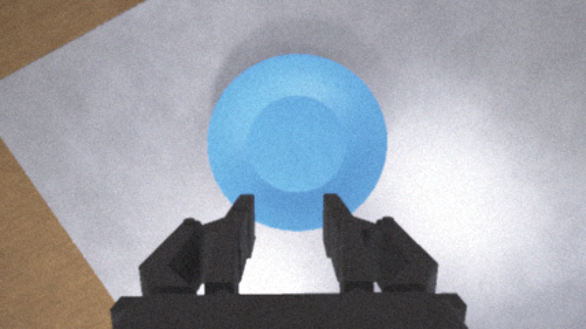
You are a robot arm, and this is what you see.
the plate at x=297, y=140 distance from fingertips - 21.5 centimeters
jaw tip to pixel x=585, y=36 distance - 41.3 centimeters
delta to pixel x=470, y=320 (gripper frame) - right 25.1 centimeters, then down 24.8 centimeters, then forward 22.1 centimeters
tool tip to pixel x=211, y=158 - 21.8 centimeters
